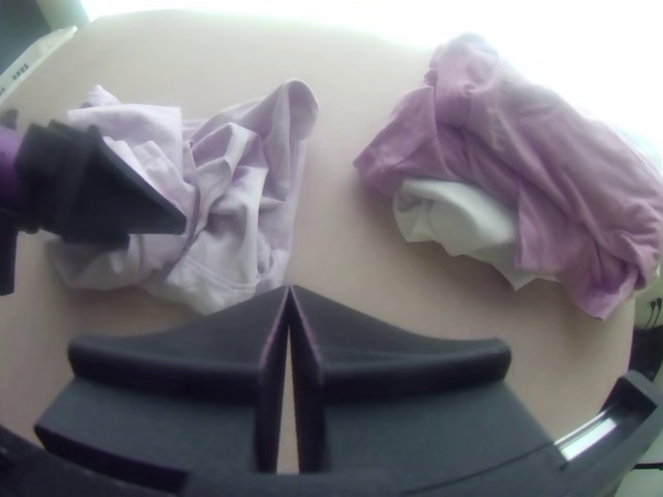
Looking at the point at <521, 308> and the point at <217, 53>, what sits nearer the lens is the point at <521, 308>.
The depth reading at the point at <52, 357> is 0.202 metres.
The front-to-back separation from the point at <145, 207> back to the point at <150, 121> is 0.059 metres.
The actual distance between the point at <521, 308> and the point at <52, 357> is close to 0.428 metres.
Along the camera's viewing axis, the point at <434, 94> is 0.211 metres out.
